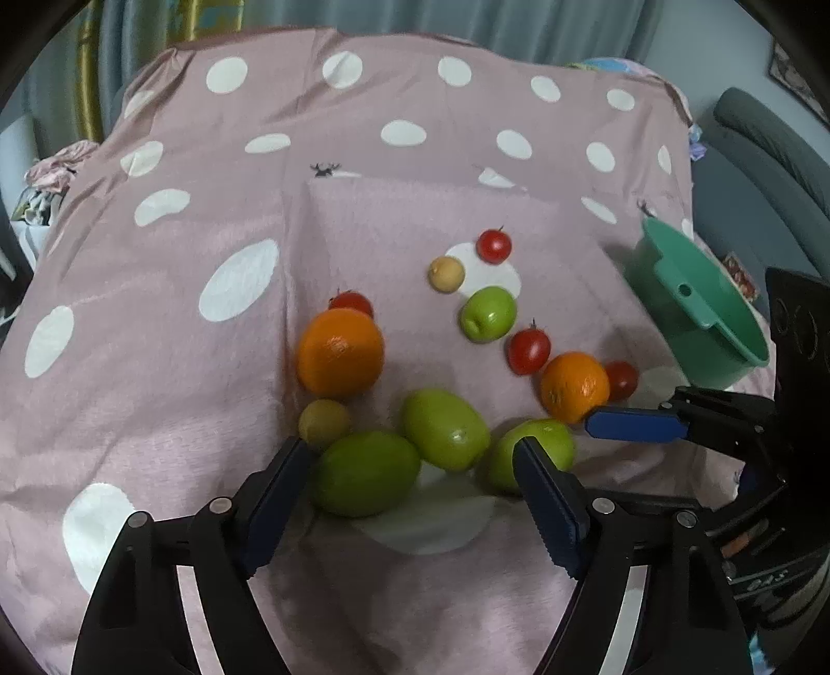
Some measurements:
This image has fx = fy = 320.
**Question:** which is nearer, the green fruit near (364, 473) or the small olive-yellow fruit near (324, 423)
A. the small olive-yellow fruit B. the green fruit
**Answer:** B

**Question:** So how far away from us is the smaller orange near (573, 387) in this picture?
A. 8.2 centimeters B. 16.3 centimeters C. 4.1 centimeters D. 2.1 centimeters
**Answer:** B

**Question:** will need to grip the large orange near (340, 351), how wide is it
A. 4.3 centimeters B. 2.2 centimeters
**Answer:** A

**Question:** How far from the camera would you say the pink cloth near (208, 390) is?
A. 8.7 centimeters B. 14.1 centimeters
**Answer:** B

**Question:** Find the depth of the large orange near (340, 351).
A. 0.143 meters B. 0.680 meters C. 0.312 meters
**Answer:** A

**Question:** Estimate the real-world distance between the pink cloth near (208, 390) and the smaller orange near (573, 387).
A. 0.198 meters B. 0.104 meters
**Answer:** A

